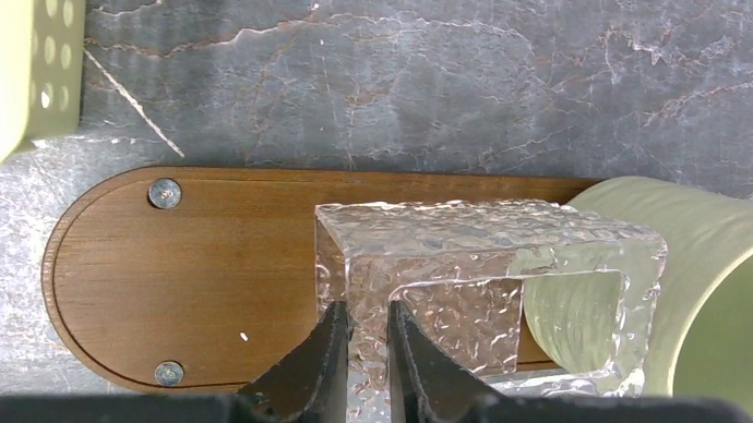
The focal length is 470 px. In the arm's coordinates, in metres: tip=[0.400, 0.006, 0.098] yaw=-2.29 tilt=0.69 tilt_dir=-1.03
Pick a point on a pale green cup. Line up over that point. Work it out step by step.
Pale green cup: at (744, 338)
Going straight down, the gripper lands at: (327, 248)
Gap right in the image ~ 0.175 m
Gap up in the image ~ -0.033 m
Image right, in the arm's axes = (cos(yaw), sin(yaw)) = (cos(-2.29), sin(-2.29)) = (-0.659, -0.752)
Image up, in the arm's axes = (-sin(yaw), cos(yaw)) = (0.752, -0.659)
Move = gap right * image right + gap up * image up = 0.175 * (-0.659, -0.752) + (-0.033) * (0.752, -0.659) = (-0.140, -0.110) m
Target = tip + move = (0.400, 0.006) + (-0.140, -0.110) = (0.260, -0.104) m
Length of the move = sqrt((-0.140)**2 + (-0.110)**2) = 0.178 m
Lined up already (within 0.02 m)? 0.178 >= 0.02, so no
